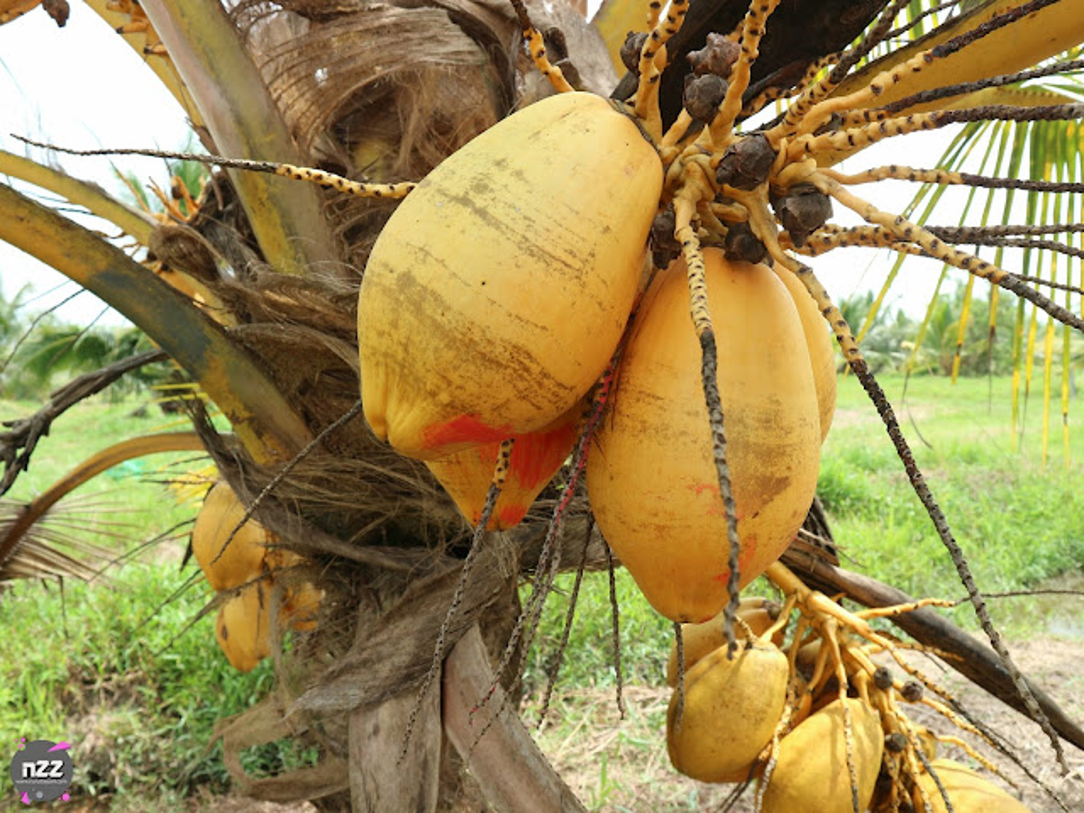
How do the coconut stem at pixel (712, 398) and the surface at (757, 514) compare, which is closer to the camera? the coconut stem at pixel (712, 398)
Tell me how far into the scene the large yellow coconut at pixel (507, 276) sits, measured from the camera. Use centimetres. ~72.0 centimetres
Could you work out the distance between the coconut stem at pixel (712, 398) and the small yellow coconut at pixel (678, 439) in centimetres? ~11.5 centimetres
